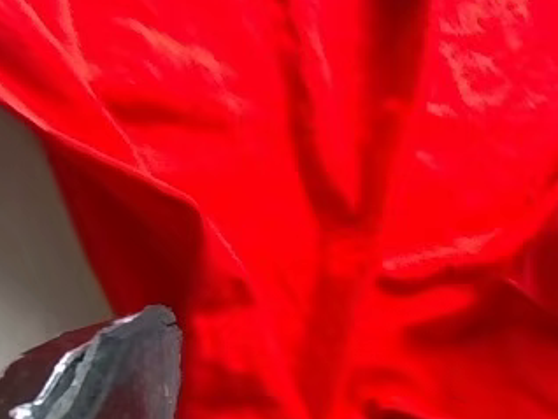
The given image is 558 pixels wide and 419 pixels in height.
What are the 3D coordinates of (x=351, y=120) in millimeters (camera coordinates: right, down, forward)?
(24, -29, 226)

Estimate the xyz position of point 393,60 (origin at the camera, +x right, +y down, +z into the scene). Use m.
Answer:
(0.040, -0.051, 0.238)

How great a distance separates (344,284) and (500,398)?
68 millimetres

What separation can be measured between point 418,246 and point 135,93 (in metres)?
0.10

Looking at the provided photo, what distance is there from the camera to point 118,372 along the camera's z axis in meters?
0.07

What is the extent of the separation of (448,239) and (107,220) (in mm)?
108

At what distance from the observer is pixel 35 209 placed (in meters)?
0.18

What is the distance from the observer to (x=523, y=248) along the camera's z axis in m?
0.23

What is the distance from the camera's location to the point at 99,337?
8.0 cm

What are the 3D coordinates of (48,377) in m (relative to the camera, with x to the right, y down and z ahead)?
(-0.024, 0.017, 0.072)

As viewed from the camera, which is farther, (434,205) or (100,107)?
(434,205)

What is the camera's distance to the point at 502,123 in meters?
0.24

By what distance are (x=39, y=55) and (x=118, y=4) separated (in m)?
0.04

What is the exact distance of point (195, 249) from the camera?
17.8cm

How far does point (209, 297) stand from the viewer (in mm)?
178

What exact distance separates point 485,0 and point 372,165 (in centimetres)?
8.8

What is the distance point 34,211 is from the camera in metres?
0.18

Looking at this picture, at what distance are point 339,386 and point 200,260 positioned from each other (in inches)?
2.17

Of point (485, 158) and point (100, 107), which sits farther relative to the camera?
point (485, 158)

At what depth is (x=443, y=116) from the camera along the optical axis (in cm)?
23.2
